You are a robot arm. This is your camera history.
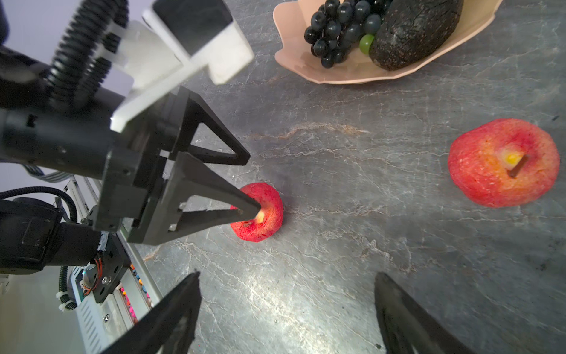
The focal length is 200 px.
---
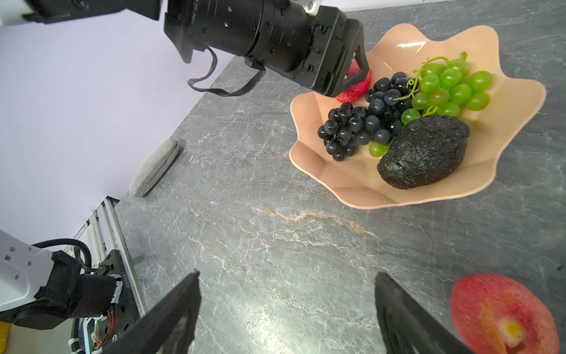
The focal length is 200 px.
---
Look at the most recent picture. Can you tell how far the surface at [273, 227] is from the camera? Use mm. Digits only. 310
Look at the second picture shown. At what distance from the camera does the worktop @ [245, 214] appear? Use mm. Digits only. 346
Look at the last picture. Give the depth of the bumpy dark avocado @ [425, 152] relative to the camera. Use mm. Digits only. 177
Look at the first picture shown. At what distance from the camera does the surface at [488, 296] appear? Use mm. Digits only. 146
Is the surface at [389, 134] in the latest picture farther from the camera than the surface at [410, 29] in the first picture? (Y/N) Y
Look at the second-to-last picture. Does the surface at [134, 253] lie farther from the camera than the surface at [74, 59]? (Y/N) Y
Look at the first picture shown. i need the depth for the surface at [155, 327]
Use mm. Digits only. 67
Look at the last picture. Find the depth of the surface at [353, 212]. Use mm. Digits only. 264
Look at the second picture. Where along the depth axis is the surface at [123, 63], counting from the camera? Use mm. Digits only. 515
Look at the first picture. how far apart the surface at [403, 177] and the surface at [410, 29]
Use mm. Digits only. 122
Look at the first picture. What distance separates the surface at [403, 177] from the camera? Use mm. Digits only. 197
